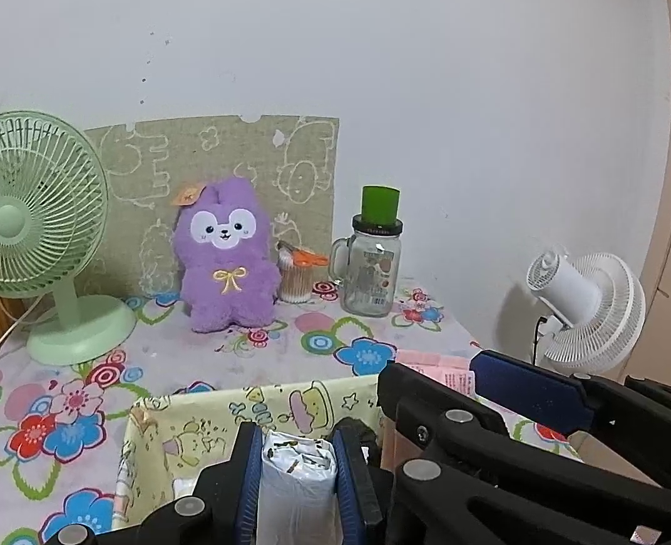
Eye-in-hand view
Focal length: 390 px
Operator: camera to the yellow cartoon-print fabric box at pixel [190, 436] distance pls
In centimeters, please.
Robot: 25.1 cm
Operator: How far off is the green desk fan at pixel [24, 223] from whoever took this picture (centimeters)?
Robot: 29.1 cm
Operator: Estimate depth: the white rolled pack at pixel [297, 514]. In centimeters, please.
Robot: 8.6 cm
Operator: How far are the yellow cartoon-print fabric box at pixel [190, 436] and the green desk fan at pixel [24, 223] from each other (centimeters)?
Robot: 27.3 cm
